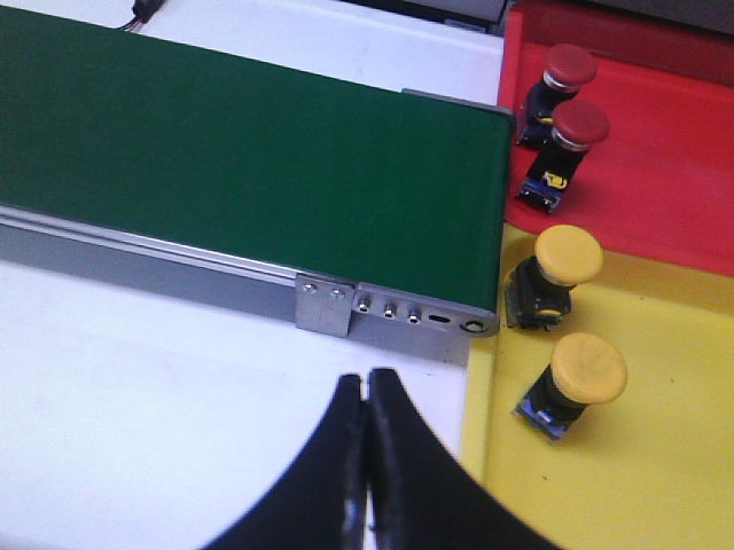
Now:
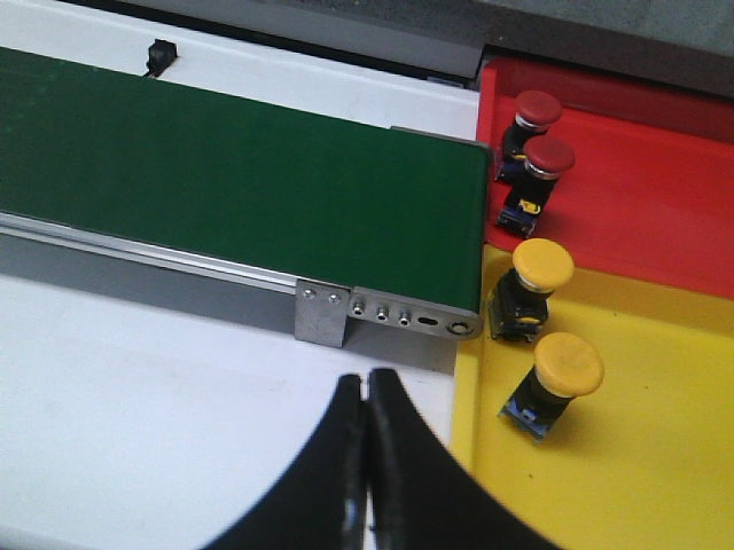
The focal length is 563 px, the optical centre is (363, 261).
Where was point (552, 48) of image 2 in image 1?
out of view
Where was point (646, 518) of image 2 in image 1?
[664, 524]
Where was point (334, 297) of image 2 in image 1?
[337, 292]
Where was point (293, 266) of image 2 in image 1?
[292, 257]
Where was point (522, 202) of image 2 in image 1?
[547, 174]
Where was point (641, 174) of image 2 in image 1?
[679, 136]
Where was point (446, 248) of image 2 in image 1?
[461, 235]
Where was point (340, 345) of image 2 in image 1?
[344, 335]
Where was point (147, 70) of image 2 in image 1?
[133, 16]
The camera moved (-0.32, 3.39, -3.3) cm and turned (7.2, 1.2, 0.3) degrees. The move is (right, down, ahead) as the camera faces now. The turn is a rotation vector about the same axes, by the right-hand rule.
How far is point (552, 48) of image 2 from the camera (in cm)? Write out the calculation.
Same point in image 1: out of view, so can't triangulate
Depth ≈ 52.2 cm
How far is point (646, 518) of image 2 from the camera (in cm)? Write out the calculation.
Same point in image 1: (664, 524)
Lens distortion: small
Without the rotation = (664, 524) rotated by (-7.2, -1.2, -0.3) degrees = (671, 611)
Disparity in y = 611 - 518 = 93 px
Pixels from centre = 611 - 261 = 350 px
Depth = (focal length · move down - pixels from centre · move ahead) / disparity = (563 · 3.39 - 350 · (-3.3)) / 93 = (1908.57 - (-1155)) / 93 = 3063.57 / 93 = 32.9 cm
